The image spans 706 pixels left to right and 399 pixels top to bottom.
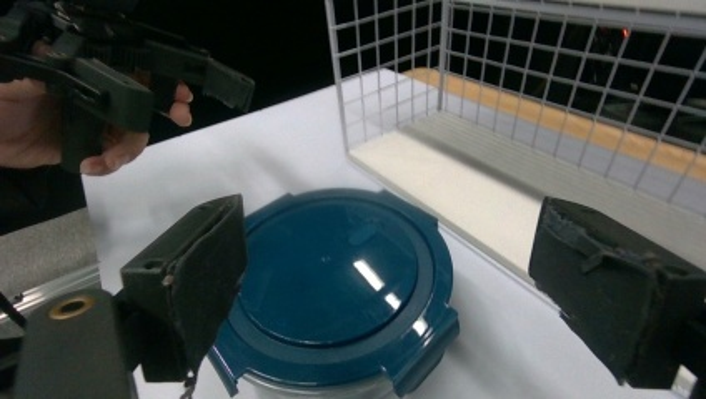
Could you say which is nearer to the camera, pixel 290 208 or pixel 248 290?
pixel 248 290

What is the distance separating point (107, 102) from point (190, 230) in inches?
5.41

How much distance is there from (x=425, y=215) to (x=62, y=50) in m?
0.220

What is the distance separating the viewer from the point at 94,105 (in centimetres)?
17.1

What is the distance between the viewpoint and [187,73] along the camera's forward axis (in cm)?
25.7

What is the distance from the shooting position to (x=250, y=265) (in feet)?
0.722

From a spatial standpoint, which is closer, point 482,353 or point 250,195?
point 482,353

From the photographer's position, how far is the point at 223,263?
0.267 ft

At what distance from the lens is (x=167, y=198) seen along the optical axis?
1.311ft

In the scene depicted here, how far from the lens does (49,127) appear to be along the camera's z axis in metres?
0.246

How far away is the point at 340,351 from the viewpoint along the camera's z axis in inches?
6.75

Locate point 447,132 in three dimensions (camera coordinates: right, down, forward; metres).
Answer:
(0.113, -0.080, 0.434)

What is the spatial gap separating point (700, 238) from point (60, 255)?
64.03 inches

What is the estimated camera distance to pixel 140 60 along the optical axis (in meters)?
0.238

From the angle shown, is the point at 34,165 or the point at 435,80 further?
the point at 435,80

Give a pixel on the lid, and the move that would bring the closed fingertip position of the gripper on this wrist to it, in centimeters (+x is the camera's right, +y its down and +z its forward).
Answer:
(333, 266), offset (-2.0, 3.3, 10.0)

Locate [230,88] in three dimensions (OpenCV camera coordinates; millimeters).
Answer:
(-91, -82, 269)

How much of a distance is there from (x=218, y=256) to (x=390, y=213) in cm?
17.8
